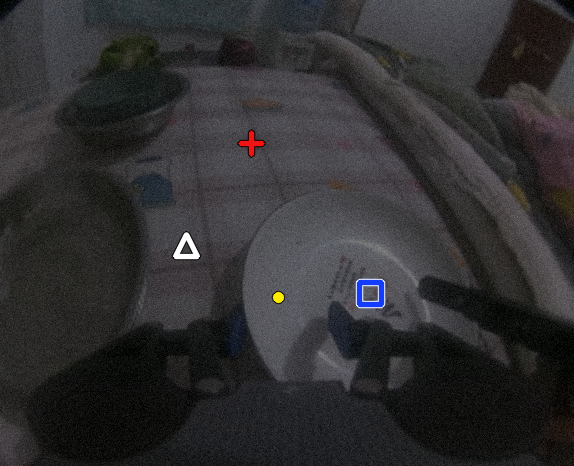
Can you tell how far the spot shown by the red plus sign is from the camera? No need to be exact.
around 29 centimetres
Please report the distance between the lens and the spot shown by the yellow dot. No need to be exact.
around 17 centimetres
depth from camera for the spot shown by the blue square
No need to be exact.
around 19 centimetres
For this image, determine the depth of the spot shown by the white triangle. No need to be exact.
around 19 centimetres
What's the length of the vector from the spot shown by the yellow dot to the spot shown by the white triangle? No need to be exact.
around 8 centimetres
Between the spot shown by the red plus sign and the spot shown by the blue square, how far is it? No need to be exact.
around 21 centimetres
